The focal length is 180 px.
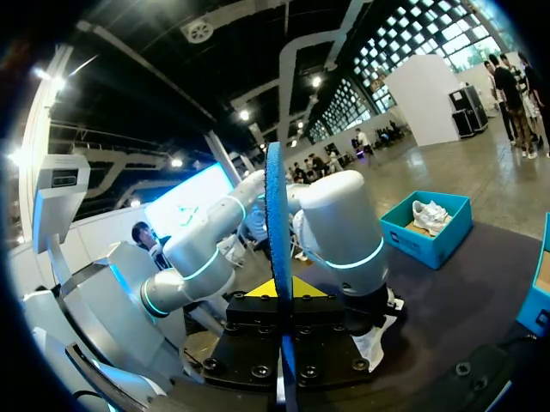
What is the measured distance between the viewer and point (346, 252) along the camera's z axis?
0.235 meters

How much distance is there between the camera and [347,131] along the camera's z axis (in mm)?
6720

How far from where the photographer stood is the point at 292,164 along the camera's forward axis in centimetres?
675.5

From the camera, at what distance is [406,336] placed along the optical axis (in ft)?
1.109

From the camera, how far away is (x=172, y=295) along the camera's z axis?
351 mm

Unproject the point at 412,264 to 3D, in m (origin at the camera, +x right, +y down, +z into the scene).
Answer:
(0.504, 0.216, 0.575)

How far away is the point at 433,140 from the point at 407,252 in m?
5.556

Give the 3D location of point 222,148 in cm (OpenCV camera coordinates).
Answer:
(-237.9, -230.8, 604.7)

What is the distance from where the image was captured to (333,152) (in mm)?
6780

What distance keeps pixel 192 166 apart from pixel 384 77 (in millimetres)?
7849

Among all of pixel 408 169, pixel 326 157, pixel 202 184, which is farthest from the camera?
pixel 326 157

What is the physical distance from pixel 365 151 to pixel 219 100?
5763 millimetres

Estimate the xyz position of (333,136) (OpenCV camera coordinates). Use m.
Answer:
(1.909, -3.035, 6.798)

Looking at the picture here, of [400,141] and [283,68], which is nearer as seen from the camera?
[283,68]

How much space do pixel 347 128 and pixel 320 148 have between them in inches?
62.02

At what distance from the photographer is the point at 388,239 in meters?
0.789

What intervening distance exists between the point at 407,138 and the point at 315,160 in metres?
3.886

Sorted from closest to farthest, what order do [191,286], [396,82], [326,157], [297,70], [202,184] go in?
[191,286] < [202,184] < [396,82] < [297,70] < [326,157]

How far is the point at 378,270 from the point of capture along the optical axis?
0.240m

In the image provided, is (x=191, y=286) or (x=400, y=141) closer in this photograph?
(x=191, y=286)

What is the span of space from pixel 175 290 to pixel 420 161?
16.297 ft

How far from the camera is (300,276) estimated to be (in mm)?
1018

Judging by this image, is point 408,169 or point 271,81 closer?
point 408,169
